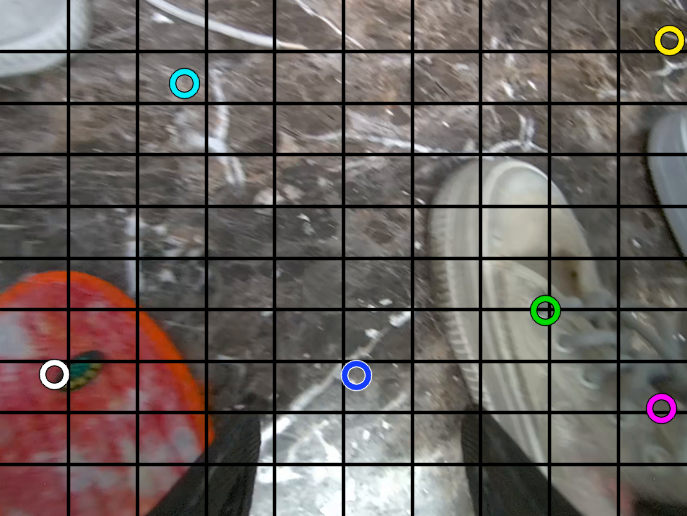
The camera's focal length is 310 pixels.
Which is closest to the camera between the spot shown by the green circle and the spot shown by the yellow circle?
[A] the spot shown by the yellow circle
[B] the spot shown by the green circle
B
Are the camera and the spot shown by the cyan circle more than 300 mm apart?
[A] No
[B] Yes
A
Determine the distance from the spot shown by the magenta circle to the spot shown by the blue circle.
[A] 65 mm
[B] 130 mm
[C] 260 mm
B
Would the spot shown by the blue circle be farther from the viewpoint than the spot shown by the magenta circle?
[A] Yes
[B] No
A
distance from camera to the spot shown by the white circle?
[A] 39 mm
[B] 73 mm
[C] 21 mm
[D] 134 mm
D
